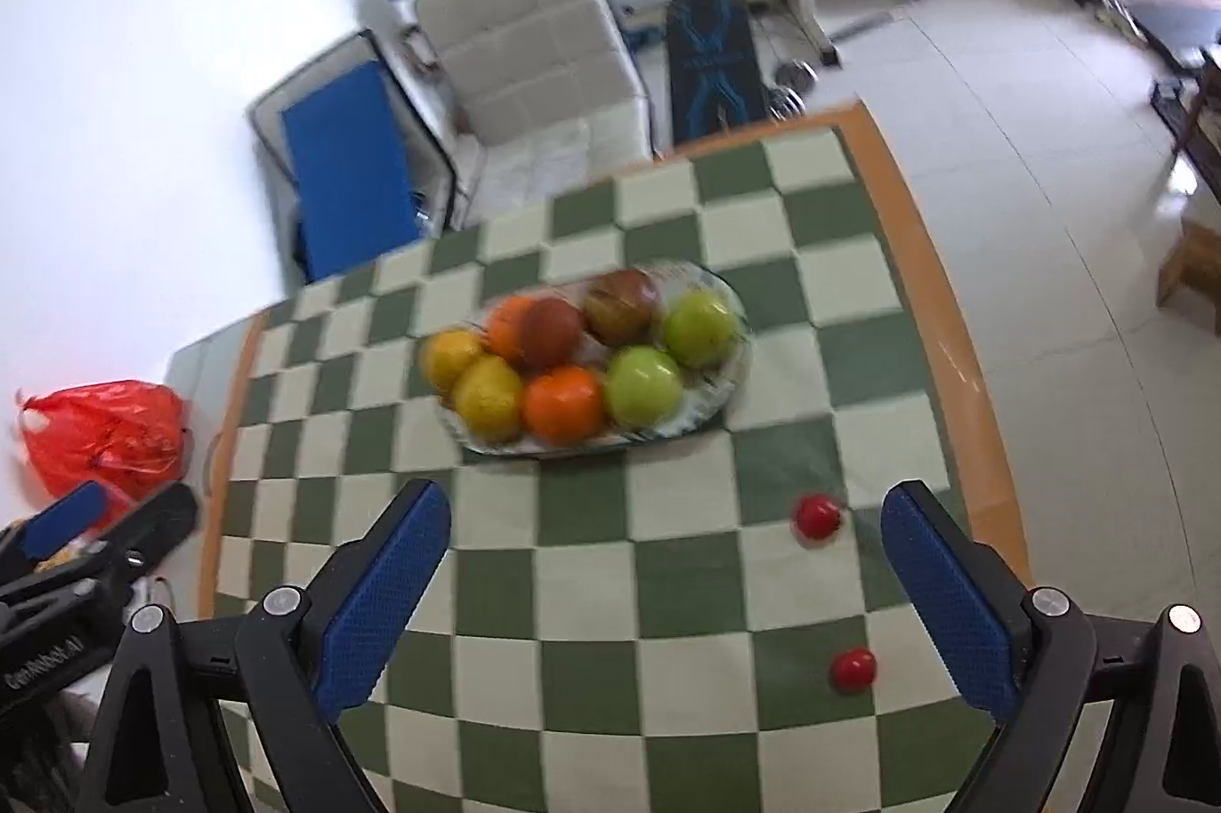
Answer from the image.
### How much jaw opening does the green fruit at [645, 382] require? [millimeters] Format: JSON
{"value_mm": 55}

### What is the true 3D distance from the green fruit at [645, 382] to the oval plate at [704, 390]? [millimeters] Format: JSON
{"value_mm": 52}

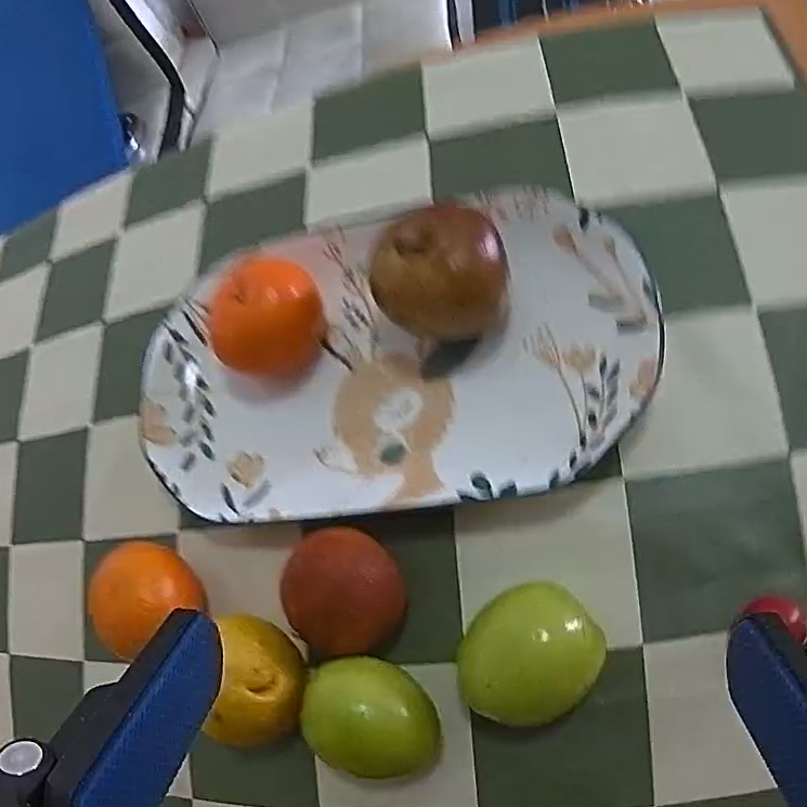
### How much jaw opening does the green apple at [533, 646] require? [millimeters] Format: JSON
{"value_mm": 58}

